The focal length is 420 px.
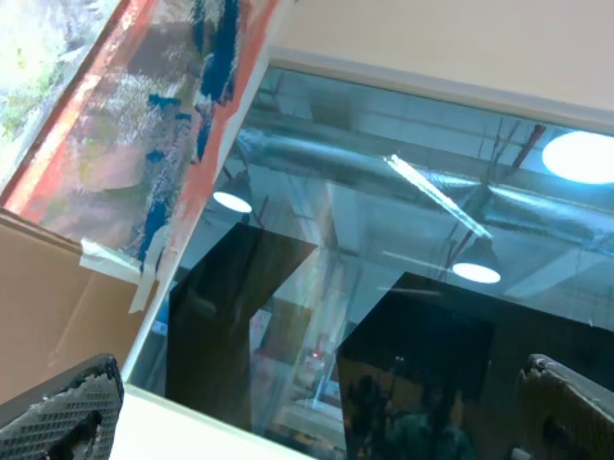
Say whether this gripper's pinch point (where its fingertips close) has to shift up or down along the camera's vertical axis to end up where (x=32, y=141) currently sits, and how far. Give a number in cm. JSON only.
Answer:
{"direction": "up", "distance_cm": 15.4}

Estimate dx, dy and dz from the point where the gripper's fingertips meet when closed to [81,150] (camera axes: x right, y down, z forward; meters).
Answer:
(-0.351, -0.158, 0.553)

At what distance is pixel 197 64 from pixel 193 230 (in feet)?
1.286

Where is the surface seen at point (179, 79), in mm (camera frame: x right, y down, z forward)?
(-253, -300, 832)

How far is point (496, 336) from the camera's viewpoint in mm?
869

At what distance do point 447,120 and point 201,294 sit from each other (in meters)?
0.758

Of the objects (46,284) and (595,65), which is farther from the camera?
(595,65)

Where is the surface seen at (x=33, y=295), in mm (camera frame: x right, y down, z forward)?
(-409, 99, 627)

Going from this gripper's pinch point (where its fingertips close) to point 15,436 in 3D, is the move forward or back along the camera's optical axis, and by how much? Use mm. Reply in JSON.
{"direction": "back", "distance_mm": 30}

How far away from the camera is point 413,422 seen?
82.9cm

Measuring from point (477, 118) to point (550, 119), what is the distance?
0.173m

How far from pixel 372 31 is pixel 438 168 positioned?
0.413 meters

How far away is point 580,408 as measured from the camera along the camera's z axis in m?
0.072

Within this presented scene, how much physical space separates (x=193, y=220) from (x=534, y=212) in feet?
2.675

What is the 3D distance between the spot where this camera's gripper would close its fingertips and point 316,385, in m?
0.841

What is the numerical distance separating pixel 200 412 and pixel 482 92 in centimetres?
100.4

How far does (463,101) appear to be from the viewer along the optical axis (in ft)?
3.491

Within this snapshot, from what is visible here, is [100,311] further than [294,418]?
No

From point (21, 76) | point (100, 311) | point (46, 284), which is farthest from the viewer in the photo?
point (100, 311)

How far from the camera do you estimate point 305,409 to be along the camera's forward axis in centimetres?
86.9

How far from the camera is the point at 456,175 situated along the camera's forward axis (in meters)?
1.015

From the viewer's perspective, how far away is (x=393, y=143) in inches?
41.95

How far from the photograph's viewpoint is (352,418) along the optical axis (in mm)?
848

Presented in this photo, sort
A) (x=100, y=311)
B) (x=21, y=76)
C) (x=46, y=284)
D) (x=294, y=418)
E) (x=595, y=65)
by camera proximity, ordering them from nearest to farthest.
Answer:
(x=21, y=76) < (x=46, y=284) < (x=100, y=311) < (x=294, y=418) < (x=595, y=65)

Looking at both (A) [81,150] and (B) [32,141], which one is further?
(A) [81,150]

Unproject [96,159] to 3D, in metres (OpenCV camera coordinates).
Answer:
(-0.342, -0.115, 0.680)

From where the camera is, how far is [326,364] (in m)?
0.894
